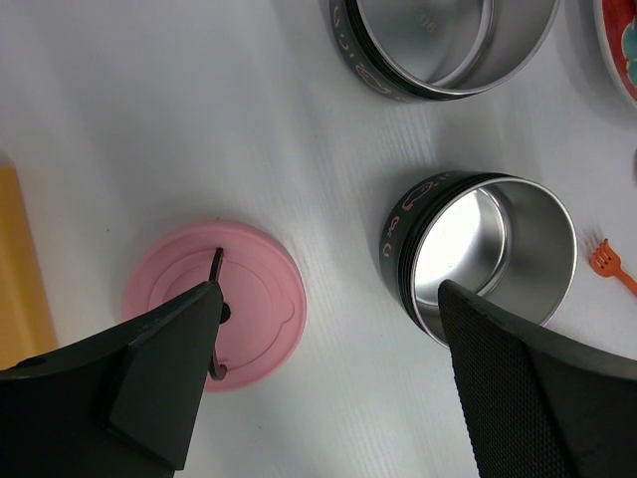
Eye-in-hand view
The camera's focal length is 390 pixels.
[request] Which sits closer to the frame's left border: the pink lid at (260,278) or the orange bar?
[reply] the orange bar
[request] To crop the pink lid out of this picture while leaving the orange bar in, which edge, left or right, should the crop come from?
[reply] right
